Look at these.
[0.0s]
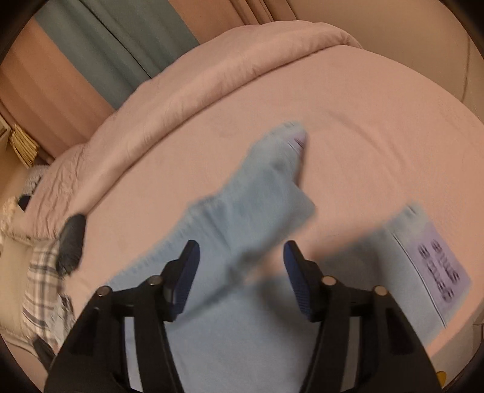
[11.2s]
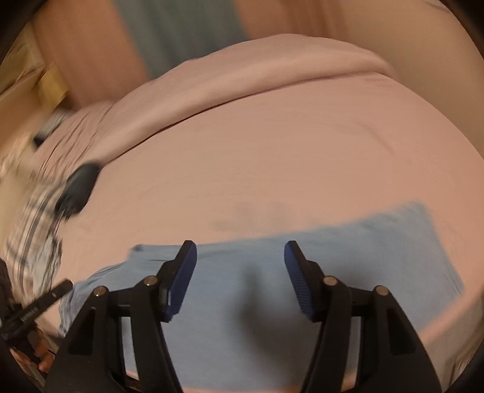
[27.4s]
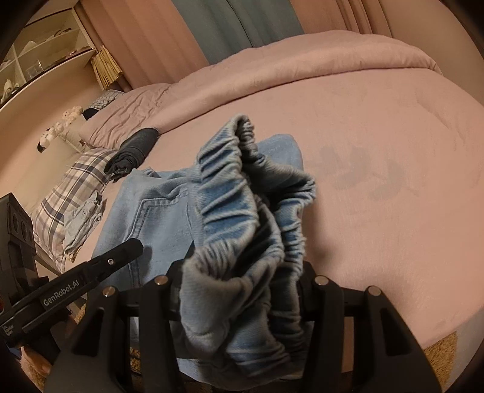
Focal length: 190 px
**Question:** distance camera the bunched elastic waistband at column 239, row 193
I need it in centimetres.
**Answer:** roughly 7.5cm

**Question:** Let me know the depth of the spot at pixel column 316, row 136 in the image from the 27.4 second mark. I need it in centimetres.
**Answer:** roughly 28.3cm

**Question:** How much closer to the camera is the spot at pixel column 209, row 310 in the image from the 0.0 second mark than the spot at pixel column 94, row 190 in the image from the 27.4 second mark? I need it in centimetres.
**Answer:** 47.0cm

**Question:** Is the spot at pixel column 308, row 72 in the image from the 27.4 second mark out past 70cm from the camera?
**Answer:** no

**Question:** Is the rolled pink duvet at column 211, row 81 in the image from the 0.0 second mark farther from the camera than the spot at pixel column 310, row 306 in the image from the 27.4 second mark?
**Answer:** yes

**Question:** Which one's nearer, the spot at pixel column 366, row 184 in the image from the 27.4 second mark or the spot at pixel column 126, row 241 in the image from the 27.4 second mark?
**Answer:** the spot at pixel column 126, row 241 in the image from the 27.4 second mark

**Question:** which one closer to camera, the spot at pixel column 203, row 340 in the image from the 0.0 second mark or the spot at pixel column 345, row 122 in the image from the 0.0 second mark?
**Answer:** the spot at pixel column 203, row 340 in the image from the 0.0 second mark

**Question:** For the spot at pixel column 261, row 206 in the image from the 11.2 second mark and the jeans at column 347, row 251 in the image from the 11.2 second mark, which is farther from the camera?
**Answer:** the spot at pixel column 261, row 206 in the image from the 11.2 second mark

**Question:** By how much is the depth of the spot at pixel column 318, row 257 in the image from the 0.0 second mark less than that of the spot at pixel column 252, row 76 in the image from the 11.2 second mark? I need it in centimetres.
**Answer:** 30.9cm

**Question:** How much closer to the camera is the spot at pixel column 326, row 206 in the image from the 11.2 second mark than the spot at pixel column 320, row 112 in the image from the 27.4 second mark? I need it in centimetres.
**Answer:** 10.8cm

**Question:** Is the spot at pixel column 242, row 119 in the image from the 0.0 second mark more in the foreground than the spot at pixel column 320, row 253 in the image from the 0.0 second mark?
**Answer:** no

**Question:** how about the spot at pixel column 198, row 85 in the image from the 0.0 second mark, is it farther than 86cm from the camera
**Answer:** no

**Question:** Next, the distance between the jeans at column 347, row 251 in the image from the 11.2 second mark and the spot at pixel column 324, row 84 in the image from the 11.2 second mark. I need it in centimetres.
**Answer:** roughly 47.9cm

